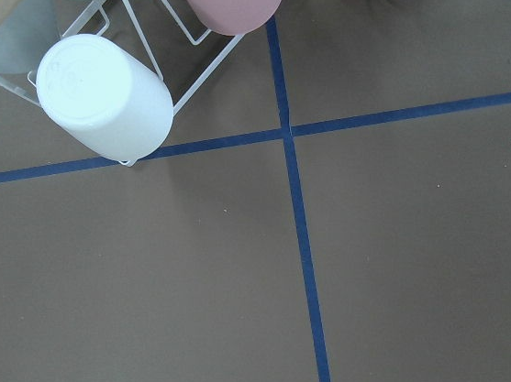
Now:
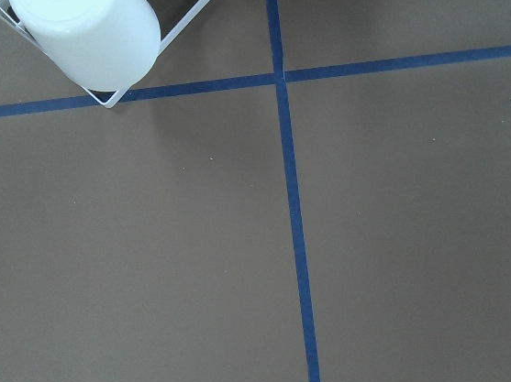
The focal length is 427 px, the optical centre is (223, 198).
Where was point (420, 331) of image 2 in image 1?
[433, 372]
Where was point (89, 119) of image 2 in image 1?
[111, 177]
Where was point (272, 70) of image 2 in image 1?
[279, 126]
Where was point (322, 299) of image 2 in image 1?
[336, 342]
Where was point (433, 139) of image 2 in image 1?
[437, 186]
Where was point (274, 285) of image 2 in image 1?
[289, 329]
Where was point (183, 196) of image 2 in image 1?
[200, 246]
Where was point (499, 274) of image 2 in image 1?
[510, 315]
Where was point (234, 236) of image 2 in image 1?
[249, 283]
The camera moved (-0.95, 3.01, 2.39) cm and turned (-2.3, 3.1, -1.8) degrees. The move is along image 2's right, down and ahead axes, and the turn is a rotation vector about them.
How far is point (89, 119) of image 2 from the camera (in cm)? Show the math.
In image 1: (111, 177)
Lens distortion: small
Without the rotation = (111, 177) rotated by (2.3, -3.1, 1.8) degrees = (87, 155)
Disparity in y = 155 − 119 = 36 px
Pixels from centre = 155 − 198 = -43 px
Depth = (focal length × move down − pixels from centre × move ahead) / disparity = (427 × 3.01 − (-43) × 2.39) / 36 = (1285.27 − (-102.77)) / 36 = 1388.04 / 36 = 38.6 cm
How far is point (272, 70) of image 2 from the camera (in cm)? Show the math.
In image 1: (279, 126)
Lens distortion: small
Without the rotation = (279, 126) rotated by (2.3, -3.1, 1.8) degrees = (258, 110)
Disparity in y = 110 − 70 = 40 px
Pixels from centre = 110 − 198 = -88 px
Depth = (focal length × move down − pixels from centre × move ahead) / disparity = (427 × 3.01 − (-88) × 2.39) / 40 = (1285.27 − (-210.32)) / 40 = 1495.59 / 40 = 37.4 cm
